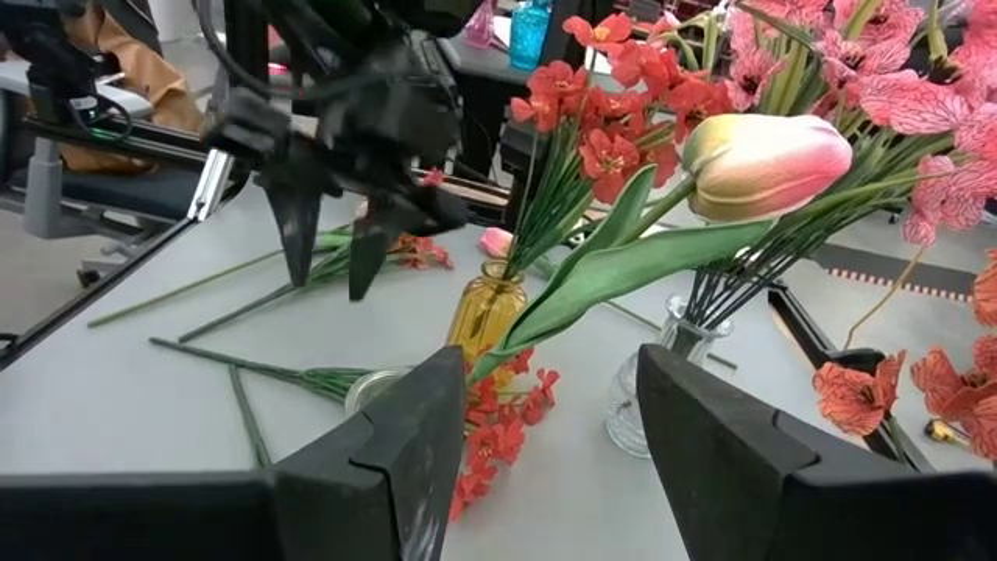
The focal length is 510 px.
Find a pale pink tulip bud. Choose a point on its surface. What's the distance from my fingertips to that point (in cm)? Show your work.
Where the fingertips would meet: at (553, 368), depth ≈ 10.9 cm
Pale pink tulip bud: at (762, 164), depth ≈ 13.8 cm
Forward = object depth - fingertip depth = 13.8 - 10.9 = 2.9 cm
Right of the fingertips ≈ 6.0 cm
Down from the fingertips ≈ -5.1 cm
Total distance = √(forward² + right² + down²) = √(2.9² + 6.0² + (-5.1)²) = 8.4 cm
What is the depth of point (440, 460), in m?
0.081
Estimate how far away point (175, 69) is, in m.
1.304
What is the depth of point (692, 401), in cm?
7.9
